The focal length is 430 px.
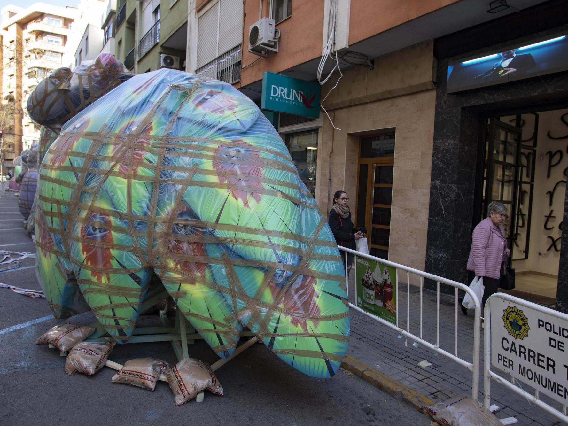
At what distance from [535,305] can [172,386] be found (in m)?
2.72

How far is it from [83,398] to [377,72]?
693cm

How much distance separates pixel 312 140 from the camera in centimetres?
1015

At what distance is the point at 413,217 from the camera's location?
24.1 ft

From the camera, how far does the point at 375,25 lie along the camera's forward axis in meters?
6.71

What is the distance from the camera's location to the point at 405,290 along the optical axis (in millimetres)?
5942

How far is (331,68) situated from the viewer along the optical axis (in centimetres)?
855

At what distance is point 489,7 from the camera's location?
5.58 m

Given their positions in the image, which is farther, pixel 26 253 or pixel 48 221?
pixel 26 253

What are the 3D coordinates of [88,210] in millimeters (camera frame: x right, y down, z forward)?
(-1632, -19, 3526)

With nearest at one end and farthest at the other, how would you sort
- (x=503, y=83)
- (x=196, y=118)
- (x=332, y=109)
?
(x=196, y=118), (x=503, y=83), (x=332, y=109)

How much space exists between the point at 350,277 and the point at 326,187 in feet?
13.9

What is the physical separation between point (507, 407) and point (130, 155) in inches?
145

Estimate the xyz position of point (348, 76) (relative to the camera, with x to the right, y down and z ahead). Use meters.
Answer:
(1.29, -2.74, 8.55)

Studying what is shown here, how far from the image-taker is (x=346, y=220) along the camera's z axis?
20.2ft

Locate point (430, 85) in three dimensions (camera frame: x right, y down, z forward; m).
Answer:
(2.38, -2.08, 6.96)

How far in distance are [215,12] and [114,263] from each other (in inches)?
460

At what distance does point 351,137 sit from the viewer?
8864mm

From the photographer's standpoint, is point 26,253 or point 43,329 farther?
point 26,253

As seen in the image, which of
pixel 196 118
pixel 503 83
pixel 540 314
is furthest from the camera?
pixel 503 83

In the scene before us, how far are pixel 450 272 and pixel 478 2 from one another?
387 centimetres

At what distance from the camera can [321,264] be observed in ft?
10.1

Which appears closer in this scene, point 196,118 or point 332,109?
point 196,118
